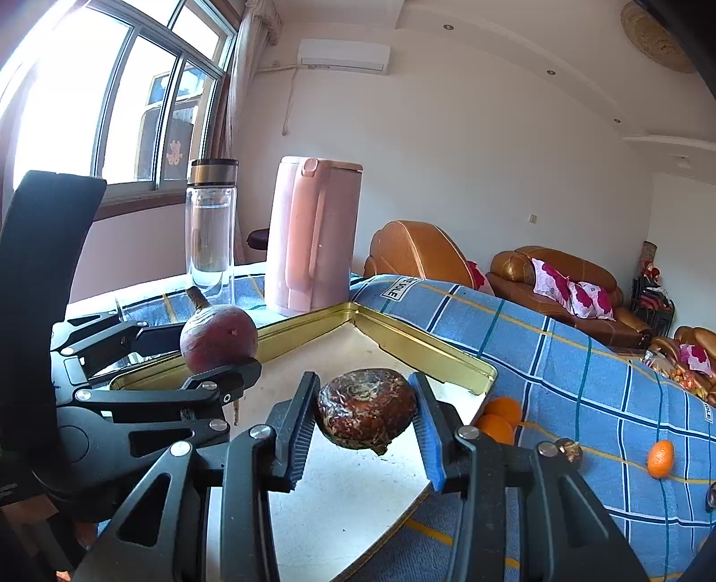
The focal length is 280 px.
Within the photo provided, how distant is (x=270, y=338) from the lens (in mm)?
261

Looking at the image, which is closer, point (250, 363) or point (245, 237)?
point (250, 363)

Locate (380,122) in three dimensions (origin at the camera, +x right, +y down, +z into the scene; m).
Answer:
(0.170, -1.624, 2.007)

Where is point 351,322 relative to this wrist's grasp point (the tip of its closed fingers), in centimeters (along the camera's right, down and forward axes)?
(-1.3, -1.9, 21.5)

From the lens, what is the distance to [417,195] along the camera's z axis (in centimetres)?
228.2

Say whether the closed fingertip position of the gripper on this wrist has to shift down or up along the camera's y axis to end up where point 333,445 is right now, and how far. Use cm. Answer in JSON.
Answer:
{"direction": "down", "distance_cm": 6.8}

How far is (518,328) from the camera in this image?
34.1 cm

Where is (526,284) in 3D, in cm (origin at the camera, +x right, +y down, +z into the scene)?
(144.8, -21.1, 210.0)

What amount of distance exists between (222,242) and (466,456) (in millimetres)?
320

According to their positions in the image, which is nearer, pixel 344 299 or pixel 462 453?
pixel 462 453

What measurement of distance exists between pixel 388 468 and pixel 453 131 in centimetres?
266.5

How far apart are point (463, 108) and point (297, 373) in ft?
8.99

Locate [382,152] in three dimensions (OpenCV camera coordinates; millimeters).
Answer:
(186, -1360, 2126)

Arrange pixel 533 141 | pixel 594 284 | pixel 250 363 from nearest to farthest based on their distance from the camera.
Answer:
pixel 250 363 → pixel 533 141 → pixel 594 284

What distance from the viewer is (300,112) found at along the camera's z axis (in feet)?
6.36

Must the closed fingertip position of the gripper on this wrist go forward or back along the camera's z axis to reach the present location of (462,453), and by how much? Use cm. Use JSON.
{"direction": "back", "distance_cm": 6.1}

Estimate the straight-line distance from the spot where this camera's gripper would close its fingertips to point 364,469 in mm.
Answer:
91

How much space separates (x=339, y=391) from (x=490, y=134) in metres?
2.84

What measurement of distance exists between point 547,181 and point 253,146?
115.86 inches

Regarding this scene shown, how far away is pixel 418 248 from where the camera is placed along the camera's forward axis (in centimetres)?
126.0

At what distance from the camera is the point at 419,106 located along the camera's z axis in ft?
6.35

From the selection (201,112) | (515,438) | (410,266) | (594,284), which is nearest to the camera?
(515,438)

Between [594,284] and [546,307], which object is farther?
[594,284]

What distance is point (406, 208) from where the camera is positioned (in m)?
2.33

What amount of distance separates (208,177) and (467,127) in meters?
2.60

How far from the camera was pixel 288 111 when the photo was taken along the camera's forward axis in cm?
192.6

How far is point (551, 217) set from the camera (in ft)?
7.58
